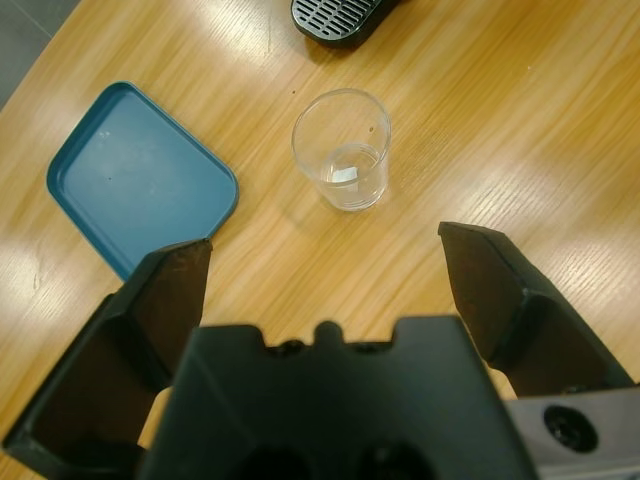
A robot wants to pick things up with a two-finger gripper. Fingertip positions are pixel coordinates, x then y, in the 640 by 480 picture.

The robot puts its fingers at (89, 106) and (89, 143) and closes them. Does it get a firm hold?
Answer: No

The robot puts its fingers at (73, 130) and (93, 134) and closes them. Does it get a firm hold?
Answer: Yes

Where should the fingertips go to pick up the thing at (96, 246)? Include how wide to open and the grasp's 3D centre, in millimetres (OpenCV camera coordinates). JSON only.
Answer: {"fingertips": [[164, 130], [180, 110]], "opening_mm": 29, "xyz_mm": [-178, -160, 343]}

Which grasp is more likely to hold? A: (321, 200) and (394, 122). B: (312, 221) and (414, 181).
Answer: A

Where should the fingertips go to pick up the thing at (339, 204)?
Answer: [[294, 173], [398, 131]]

